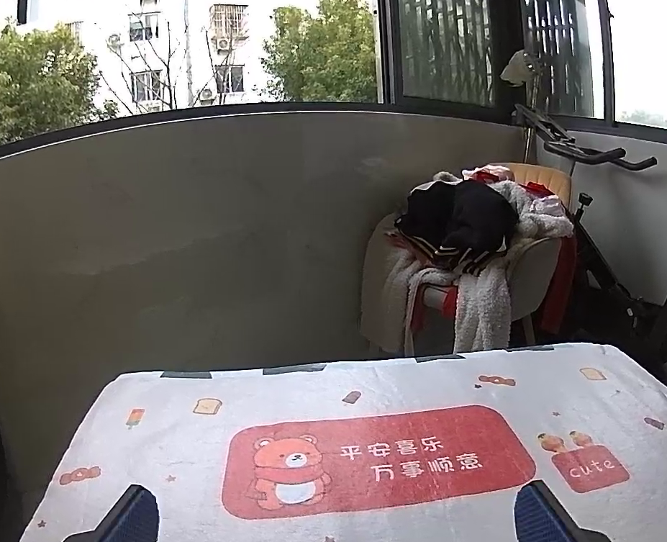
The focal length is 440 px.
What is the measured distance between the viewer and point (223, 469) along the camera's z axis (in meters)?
0.489

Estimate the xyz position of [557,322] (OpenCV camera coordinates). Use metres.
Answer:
(0.747, 0.143, 1.337)

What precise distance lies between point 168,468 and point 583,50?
230.8 centimetres

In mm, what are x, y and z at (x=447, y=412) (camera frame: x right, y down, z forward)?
(165, 197, 594)

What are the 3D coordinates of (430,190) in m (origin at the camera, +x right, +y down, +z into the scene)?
(0.316, -0.273, 1.426)

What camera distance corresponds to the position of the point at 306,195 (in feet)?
4.561

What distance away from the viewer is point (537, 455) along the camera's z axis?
482 mm

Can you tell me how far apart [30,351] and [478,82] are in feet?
7.094

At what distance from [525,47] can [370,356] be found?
172.2 centimetres

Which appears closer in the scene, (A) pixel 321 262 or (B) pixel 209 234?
(B) pixel 209 234

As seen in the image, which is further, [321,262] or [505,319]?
[321,262]

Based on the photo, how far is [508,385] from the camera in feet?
2.139

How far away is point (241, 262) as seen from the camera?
1.326m

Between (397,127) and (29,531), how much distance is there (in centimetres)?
152.4

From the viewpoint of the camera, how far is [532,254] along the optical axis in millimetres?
1184

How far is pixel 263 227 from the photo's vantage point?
1.339 metres

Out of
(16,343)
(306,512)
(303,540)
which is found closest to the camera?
(303,540)

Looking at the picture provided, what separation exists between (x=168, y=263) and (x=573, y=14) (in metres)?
2.154

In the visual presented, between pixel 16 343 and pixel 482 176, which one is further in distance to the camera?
pixel 482 176

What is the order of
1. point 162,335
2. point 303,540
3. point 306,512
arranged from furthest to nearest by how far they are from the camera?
1. point 162,335
2. point 306,512
3. point 303,540

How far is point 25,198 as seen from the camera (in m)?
0.941

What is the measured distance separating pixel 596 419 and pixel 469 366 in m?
0.242

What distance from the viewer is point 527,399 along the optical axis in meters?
0.609
